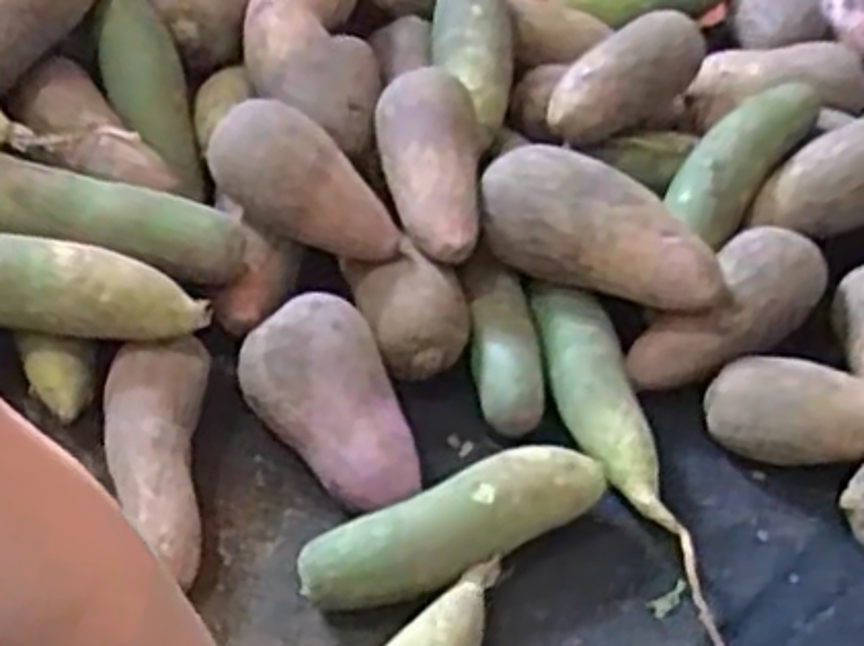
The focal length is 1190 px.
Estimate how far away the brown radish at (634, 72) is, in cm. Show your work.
Edge pixels: (554, 140), (701, 28)
True size ≈ 13.7 cm
Size in pixels = √((701 - 554)² + (140 - 28)²) = 185 px
Depth = focal length × true size / size in pixels = 1190 × 13.7 / 185 = 88.1 cm
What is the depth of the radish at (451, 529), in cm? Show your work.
Edge pixels: (306, 596), (597, 463)
True size ≈ 19.9 cm
Size in pixels = √((597 - 306)² + (596 - 463)²) = 320 px
Depth = focal length × true size / size in pixels = 1190 × 19.9 / 320 = 74.0 cm
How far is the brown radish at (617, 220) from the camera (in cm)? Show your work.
Edge pixels: (480, 205), (723, 271)
True size ≈ 17.0 cm
Size in pixels = √((723 - 480)² + (271 - 205)²) = 252 px
Depth = focal length × true size / size in pixels = 1190 × 17.0 / 252 = 80.3 cm
